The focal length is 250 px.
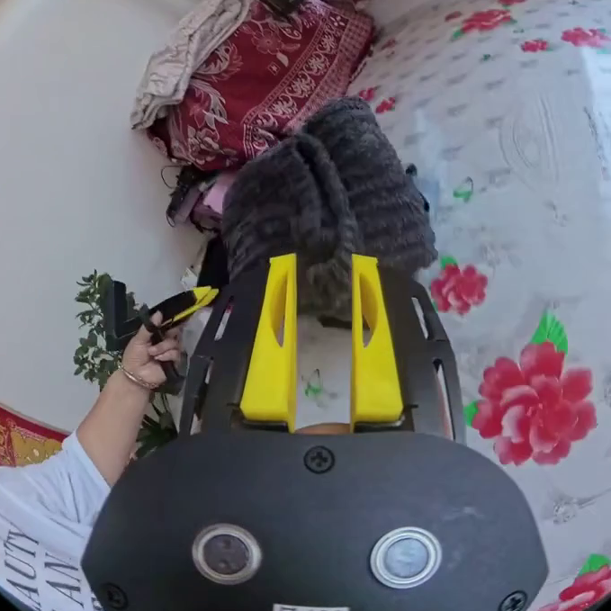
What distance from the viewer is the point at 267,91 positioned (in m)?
0.652

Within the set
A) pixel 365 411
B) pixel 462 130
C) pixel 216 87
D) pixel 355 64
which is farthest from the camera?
pixel 355 64

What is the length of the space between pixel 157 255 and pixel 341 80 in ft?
3.537

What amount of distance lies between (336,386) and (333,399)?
22 millimetres

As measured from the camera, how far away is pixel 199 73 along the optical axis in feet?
1.790

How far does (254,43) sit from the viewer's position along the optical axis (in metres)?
0.571

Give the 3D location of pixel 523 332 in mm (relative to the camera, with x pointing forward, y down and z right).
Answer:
(227, 41, 247)

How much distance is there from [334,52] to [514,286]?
3.543 feet

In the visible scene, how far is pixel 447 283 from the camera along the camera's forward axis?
31.8 cm

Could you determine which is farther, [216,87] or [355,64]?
[355,64]

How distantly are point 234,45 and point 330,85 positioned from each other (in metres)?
0.392

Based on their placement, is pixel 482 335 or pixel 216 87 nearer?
pixel 482 335

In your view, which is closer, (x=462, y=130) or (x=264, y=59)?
(x=462, y=130)

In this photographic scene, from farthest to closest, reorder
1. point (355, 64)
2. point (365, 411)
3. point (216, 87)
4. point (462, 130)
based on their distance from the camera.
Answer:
point (355, 64), point (216, 87), point (462, 130), point (365, 411)

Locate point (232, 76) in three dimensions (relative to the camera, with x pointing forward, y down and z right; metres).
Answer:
(0.592, -0.734, -0.251)

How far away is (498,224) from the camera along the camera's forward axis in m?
0.276

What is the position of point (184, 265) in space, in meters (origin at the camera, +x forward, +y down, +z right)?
(1.091, -0.174, -0.565)

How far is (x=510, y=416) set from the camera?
211 millimetres

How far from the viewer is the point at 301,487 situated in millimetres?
46

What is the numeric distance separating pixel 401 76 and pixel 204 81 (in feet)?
2.064

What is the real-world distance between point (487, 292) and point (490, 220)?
108mm

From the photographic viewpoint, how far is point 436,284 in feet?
1.083

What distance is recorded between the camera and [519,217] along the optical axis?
0.833 ft
